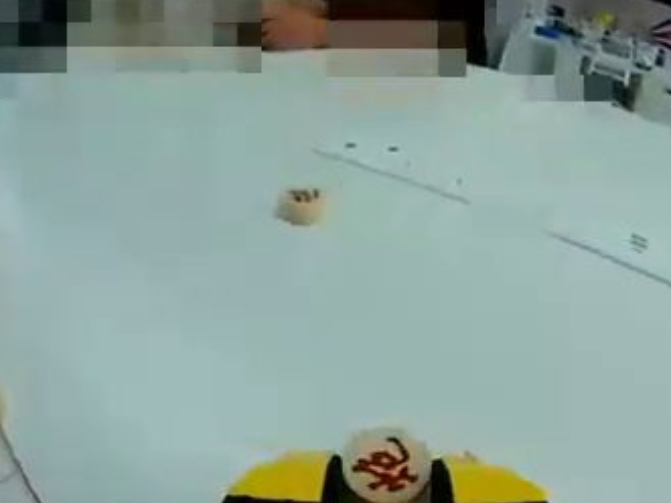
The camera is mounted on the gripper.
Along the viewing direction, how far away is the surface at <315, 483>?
3.3 inches.
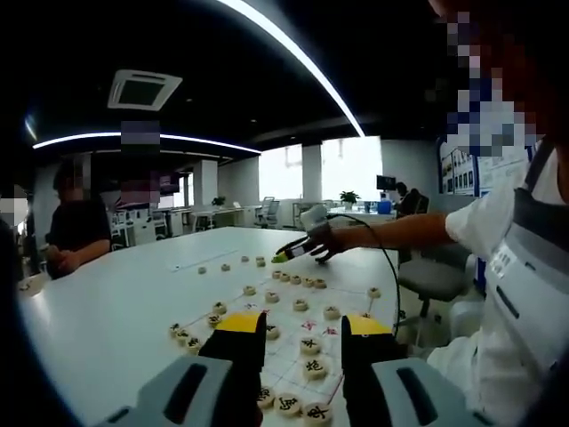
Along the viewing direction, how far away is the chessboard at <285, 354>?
8.0 inches.
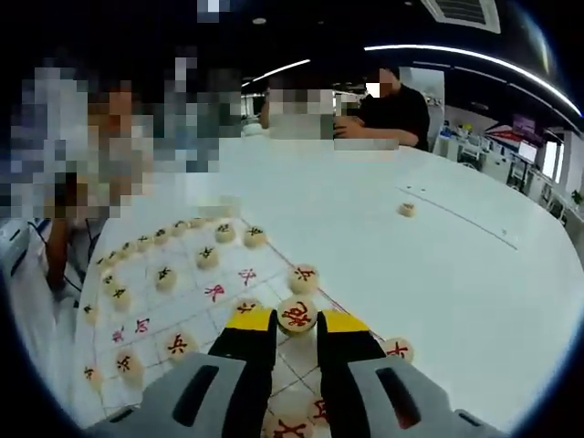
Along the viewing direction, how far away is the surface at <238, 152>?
27.7 inches.
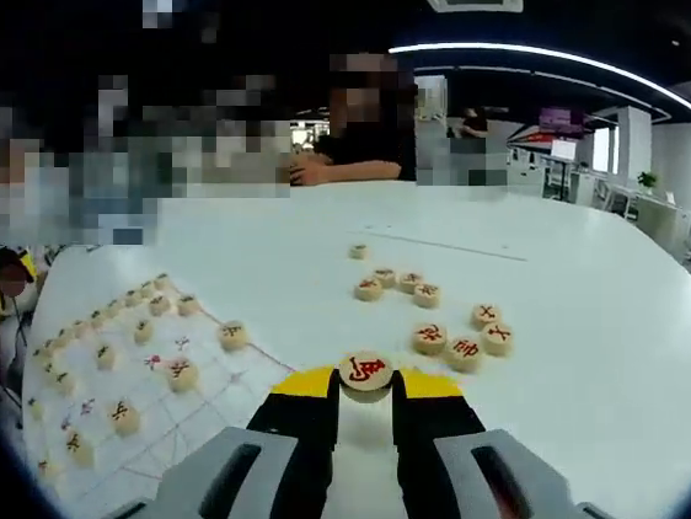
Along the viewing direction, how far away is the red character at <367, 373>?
4.0 inches.
